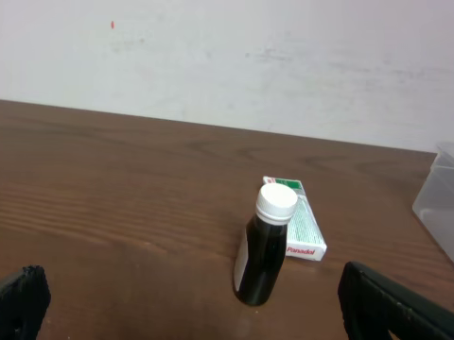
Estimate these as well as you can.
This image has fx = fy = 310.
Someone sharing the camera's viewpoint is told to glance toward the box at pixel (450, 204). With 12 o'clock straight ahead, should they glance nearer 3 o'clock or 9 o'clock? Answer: 3 o'clock
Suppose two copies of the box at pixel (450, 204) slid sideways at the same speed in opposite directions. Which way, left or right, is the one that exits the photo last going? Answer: left
